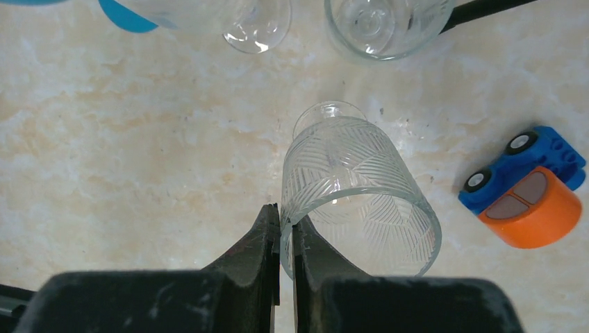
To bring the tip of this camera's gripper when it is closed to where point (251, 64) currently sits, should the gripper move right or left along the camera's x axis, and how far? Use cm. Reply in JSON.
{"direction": "left", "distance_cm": 3.6}

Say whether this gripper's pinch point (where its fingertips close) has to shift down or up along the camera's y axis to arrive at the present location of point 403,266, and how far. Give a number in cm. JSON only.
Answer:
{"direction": "down", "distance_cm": 2.5}

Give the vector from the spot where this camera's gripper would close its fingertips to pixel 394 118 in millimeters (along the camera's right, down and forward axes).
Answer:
(98, -67, 133)

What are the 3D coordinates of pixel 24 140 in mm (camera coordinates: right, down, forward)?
(-303, -31, 333)

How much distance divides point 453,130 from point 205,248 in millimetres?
291

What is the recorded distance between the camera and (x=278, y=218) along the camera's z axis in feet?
0.393

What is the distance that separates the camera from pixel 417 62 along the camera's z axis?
10.48 inches

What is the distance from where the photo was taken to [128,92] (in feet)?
0.997

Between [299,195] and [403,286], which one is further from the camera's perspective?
[299,195]

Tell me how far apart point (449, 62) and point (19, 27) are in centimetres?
41.5

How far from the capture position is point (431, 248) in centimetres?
13.0

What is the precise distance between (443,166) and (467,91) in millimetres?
72

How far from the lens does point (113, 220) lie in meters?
0.350

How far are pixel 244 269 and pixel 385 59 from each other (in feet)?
0.462

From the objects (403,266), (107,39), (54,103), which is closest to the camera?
(403,266)

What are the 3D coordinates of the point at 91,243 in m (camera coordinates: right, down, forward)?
(-0.248, 0.091, 0.363)

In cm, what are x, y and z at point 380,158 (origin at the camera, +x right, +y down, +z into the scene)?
(3.8, -0.4, 13.1)

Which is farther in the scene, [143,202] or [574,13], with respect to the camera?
[143,202]

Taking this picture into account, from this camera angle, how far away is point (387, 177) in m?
0.120

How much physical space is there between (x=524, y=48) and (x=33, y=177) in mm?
521

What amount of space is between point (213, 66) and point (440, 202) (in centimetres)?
26.1

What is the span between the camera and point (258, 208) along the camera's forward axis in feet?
1.065

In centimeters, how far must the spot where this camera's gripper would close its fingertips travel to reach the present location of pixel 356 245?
4.0

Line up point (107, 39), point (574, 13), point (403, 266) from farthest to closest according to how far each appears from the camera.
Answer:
point (107, 39) > point (574, 13) > point (403, 266)

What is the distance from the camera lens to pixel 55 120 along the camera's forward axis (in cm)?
32.2

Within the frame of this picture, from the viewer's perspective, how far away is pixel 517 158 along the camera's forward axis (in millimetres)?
255

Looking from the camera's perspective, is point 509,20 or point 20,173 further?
point 20,173
